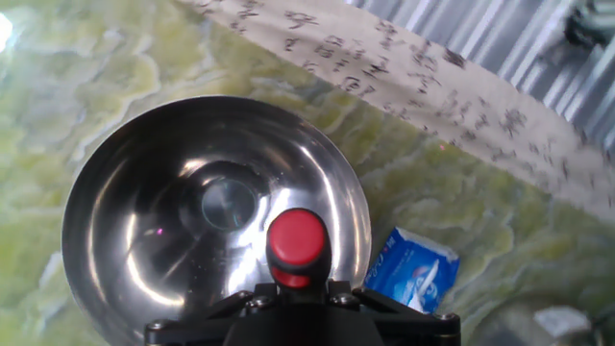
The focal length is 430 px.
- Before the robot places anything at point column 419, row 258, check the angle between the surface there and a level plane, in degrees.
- About 10°.
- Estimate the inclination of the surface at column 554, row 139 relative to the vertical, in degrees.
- About 87°.
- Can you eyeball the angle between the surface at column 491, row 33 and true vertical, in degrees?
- About 90°.
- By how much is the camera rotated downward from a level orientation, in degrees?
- About 73°.
